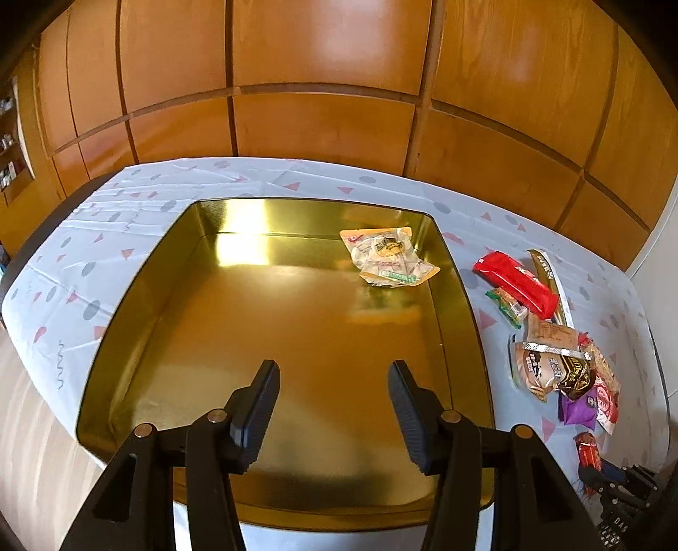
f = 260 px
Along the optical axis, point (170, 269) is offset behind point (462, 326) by 2 inches.
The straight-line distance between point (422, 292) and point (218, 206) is 10 inches.
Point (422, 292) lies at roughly 10 inches from the camera.
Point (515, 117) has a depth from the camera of 12 inches.
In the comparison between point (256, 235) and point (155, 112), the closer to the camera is point (256, 235).
